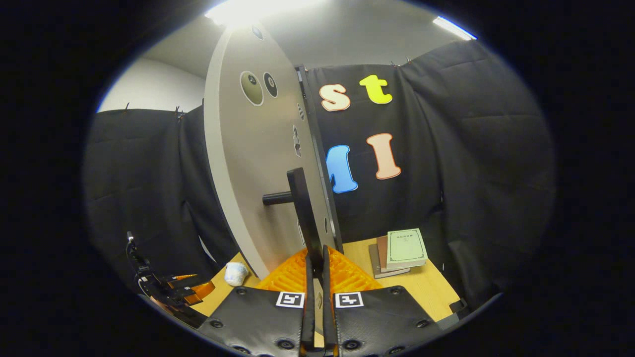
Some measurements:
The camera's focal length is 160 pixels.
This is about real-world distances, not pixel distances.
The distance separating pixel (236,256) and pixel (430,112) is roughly 60.8 inches.
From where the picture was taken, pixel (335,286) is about 2.9 inches away.
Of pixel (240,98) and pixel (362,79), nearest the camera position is pixel (240,98).
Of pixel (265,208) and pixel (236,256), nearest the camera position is pixel (265,208).
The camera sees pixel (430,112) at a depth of 27.7 inches.
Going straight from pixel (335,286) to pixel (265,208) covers 3.3 inches.
